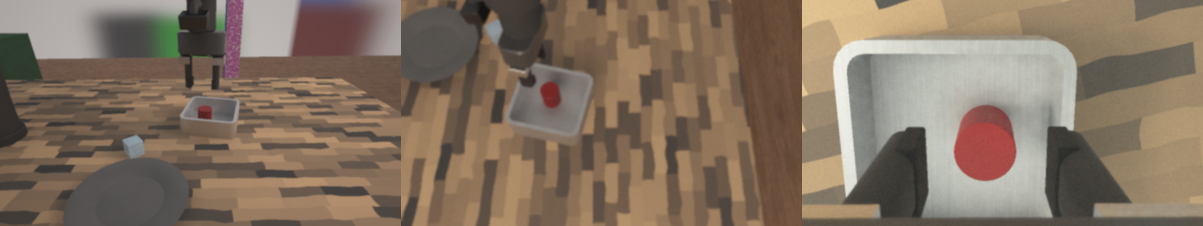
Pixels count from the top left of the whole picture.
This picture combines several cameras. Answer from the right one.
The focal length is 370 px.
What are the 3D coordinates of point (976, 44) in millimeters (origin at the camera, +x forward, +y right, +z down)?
(180, -12, -34)

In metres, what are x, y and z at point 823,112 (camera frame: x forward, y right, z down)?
(0.227, -0.112, -0.001)

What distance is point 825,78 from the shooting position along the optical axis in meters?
0.221

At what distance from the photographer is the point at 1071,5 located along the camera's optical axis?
8.48 inches

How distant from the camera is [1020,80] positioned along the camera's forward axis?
22.3 cm

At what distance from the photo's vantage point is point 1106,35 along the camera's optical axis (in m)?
0.220

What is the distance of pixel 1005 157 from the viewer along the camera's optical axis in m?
0.195

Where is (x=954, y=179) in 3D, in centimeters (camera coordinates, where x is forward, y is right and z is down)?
(23.9, -3.2, 4.3)

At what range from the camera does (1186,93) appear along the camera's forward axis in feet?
0.760

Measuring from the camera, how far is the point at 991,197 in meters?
0.243

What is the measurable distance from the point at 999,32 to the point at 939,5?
1.50 inches

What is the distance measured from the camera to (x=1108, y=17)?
0.218 meters

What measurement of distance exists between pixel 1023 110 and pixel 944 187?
72 millimetres

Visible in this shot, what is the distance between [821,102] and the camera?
22.5 cm

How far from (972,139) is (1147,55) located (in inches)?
4.64
